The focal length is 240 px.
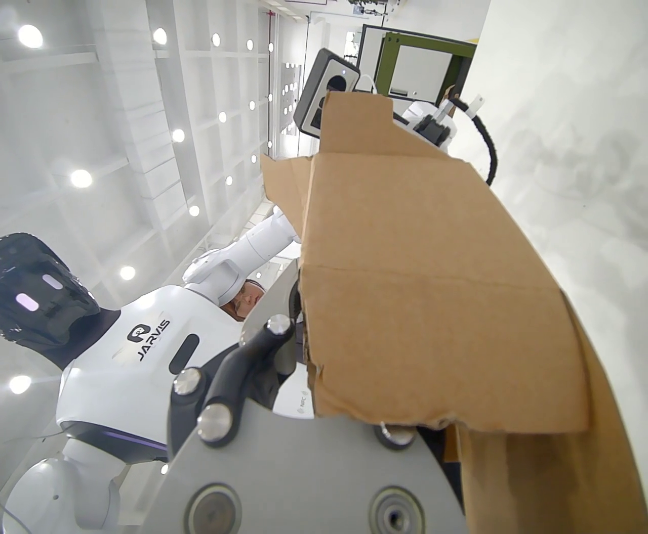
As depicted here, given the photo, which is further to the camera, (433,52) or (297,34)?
(297,34)

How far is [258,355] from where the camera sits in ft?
0.243

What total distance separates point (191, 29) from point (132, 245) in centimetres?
423.1

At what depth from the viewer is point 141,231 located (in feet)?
14.709

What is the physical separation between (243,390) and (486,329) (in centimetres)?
6.8

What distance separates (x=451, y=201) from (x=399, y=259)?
0.129ft

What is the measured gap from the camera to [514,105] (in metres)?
0.319

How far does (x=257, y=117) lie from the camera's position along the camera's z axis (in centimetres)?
683.3

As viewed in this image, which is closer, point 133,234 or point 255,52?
point 133,234

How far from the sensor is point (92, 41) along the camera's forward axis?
2.959 m

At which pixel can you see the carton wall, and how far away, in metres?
(431, 303), 0.066 metres

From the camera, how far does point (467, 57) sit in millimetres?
734

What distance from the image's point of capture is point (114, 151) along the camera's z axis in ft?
12.387

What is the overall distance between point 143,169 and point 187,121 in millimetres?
1359

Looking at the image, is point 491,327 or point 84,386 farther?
point 84,386

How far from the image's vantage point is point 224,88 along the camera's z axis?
5498mm

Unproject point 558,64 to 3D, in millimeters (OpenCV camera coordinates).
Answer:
(285, -221, 242)

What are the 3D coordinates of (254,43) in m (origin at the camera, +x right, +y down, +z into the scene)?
(-1.548, -5.466, 5.957)
